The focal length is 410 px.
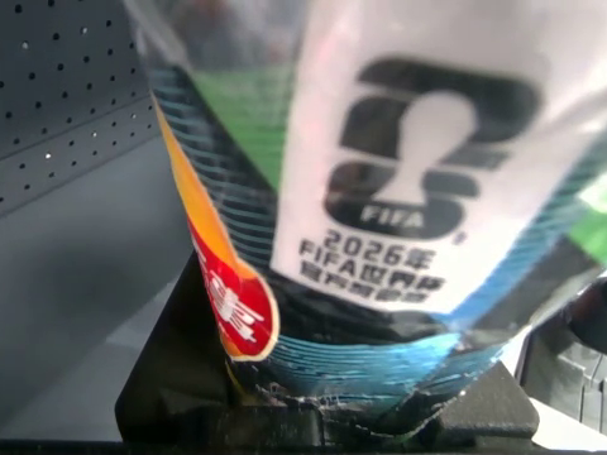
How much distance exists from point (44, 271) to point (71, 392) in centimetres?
10.4

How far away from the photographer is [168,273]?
0.352 meters

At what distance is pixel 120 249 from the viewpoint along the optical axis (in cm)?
35.2

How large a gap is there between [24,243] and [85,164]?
0.324ft

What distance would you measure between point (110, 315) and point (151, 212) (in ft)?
0.378

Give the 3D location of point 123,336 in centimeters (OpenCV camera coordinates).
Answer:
(-13.5, 8.2, 30.2)

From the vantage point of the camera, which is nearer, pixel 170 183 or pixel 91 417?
pixel 91 417

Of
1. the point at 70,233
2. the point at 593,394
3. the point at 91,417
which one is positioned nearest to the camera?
the point at 91,417

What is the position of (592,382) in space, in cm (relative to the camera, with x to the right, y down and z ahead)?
(34.1, 18.4, 52.4)

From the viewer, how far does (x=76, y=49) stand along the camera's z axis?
31.0cm

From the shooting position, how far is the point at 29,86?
289 millimetres

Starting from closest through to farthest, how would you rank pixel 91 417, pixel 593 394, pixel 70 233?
pixel 91 417, pixel 70 233, pixel 593 394

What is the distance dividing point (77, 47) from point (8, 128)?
0.081 m

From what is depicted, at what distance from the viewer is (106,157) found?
1.333 feet

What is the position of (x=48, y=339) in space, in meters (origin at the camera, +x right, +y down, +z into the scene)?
(-0.181, 0.080, 0.282)

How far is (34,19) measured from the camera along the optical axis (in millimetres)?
265

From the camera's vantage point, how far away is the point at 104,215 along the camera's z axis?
0.370 meters

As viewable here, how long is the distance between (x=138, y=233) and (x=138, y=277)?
1.93 inches

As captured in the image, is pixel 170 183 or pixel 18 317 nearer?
pixel 18 317

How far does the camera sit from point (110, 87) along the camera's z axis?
0.364 m

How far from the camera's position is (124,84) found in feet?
1.236
